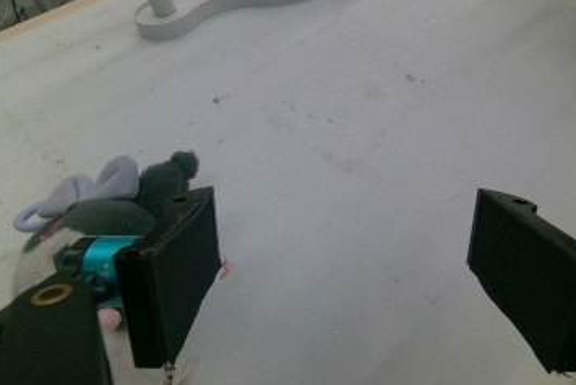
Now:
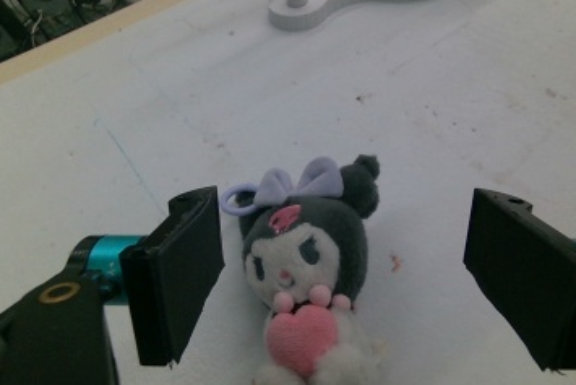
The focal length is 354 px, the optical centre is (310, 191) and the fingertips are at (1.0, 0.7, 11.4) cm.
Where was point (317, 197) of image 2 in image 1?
[101, 199]
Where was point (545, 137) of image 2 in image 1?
[401, 121]
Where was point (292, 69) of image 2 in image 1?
[153, 77]
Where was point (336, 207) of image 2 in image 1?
[114, 207]
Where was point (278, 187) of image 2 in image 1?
[69, 195]
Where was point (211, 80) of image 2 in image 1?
[65, 95]
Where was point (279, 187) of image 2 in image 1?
[72, 195]
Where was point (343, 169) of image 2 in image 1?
[149, 168]
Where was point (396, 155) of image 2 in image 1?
[245, 153]
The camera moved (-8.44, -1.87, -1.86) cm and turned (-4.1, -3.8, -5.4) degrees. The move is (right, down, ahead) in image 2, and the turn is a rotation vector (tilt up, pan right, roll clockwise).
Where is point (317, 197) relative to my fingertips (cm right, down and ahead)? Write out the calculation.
In image 1: (101, 199)
Lens distortion: small
Without the rotation = (101, 199) rotated by (4.1, 3.8, 5.4) degrees = (132, 156)
Parallax in x = 132 - 317 = -185 px
Pixels from centre = 132 - 310 = -178 px
Depth = (focal length * move right - pixels from centre * move ahead) / parallax = (354 * (-8.44) - (-178) * (-1.86)) / (-185) = (-2987.76 - 331.08) / (-185) = -3318.84 / (-185) = 17.9 cm
Right of the camera = (x - centre x) * depth / focal length = (317 - 310) * 17.9 / 354 = 0.4 cm
Down from the camera = (y - centre y) * depth / focal length = (197 - 191) * 17.9 / 354 = 0.3 cm
Offset = (right, down, depth) - fingertips = (0.4, 0.3, 17.9) - (1.0, 0.7, 11.4) = (-0.6, -0.4, 6.5) cm
Would closing now pinch that exact spot? no
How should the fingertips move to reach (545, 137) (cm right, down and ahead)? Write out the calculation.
In image 1: (401, 121)
Lens distortion: small
Without the rotation = (401, 121) rotated by (4.1, 3.8, 5.4) degrees = (436, 103)
Parallax in x = 436 - 545 = -109 px
Pixels from centre = 436 - 310 = 126 px
Depth = (focal length * move right - pixels from centre * move ahead) / parallax = (354 * (-8.44) - 126 * (-1.86)) / (-109) = (-2987.76 - (-234.36)) / (-109) = -2753.4 / (-109) = 25.3 cm
Right of the camera ≈ 17.1 cm
Down from the camera ≈ -3.9 cm
Offset = (right, down, depth) - fingertips = (17.1, -3.9, 25.3) - (1.0, 0.7, 11.4) = (16.1, -4.6, 13.9) cm
Would closing now pinch that exact spot? no
